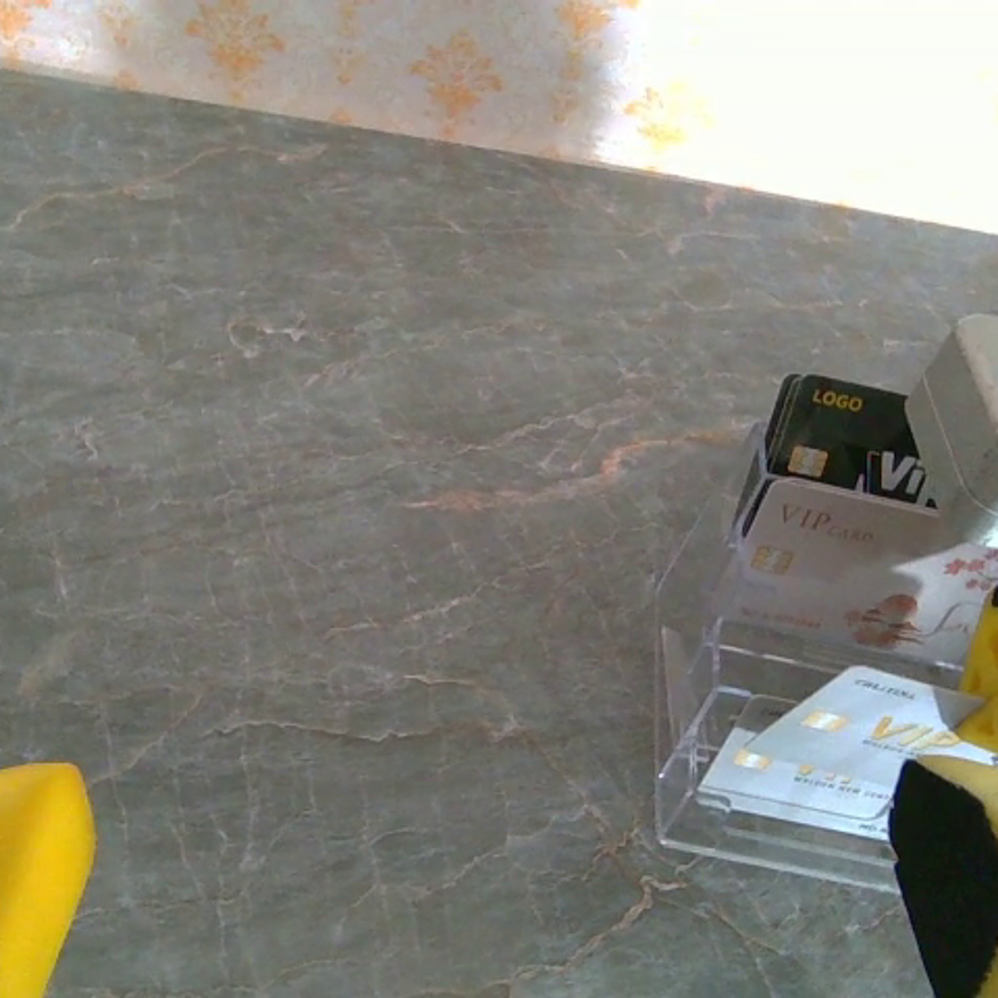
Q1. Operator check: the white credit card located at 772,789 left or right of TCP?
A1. right

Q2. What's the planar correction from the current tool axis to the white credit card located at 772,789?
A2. right by 9.4 centimeters, then down by 12.8 centimeters

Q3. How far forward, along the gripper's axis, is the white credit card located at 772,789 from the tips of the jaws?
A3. 13.0 centimeters

